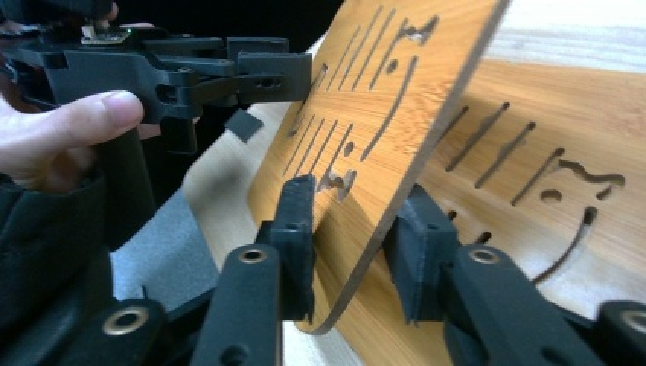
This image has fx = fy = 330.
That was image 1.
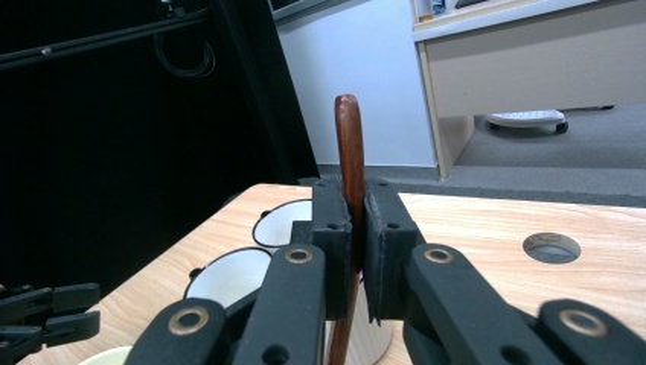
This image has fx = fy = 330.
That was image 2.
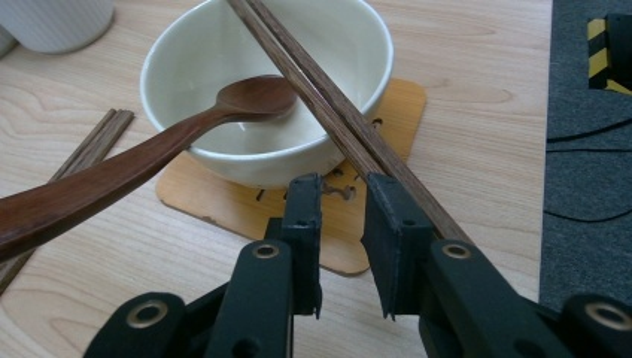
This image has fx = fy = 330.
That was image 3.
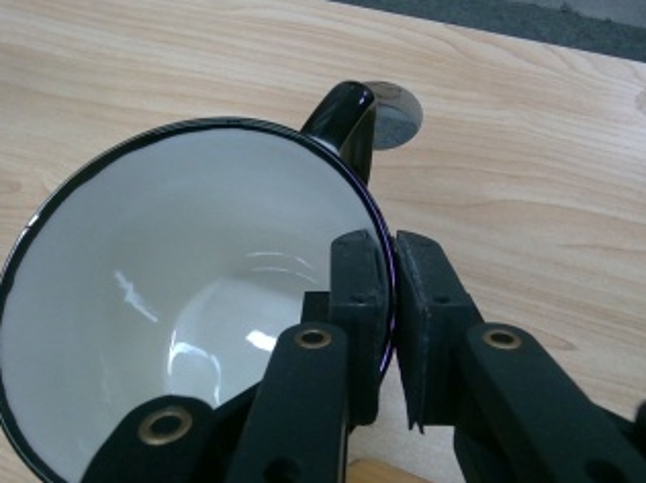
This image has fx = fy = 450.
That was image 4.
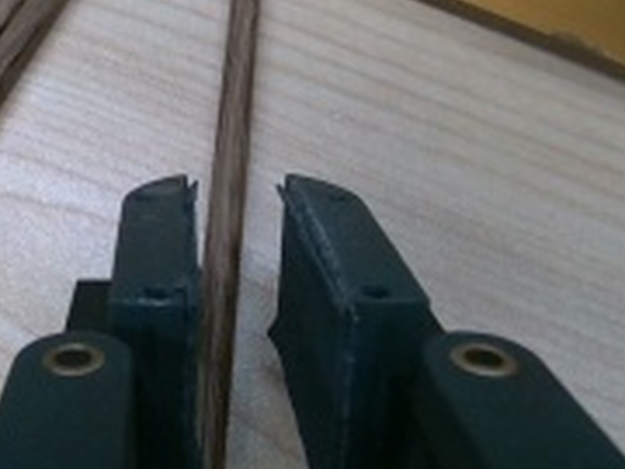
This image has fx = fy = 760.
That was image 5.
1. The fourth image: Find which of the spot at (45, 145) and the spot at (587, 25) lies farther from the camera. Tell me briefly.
the spot at (587, 25)
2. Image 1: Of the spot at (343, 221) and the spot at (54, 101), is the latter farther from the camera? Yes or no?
Yes.
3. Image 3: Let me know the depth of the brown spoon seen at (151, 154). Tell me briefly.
Somewhere near 11.2cm.
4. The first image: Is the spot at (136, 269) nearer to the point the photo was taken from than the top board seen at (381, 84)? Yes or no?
No.
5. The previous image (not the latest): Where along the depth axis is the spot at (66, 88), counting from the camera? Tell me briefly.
About 26.4cm.
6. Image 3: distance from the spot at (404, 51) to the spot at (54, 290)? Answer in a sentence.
That's roughly 27.3cm.
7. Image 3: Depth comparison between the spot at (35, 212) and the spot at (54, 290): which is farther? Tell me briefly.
Farther: the spot at (54, 290)
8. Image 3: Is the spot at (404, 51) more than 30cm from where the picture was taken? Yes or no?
No.
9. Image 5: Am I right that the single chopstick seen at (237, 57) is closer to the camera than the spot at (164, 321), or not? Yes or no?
No.
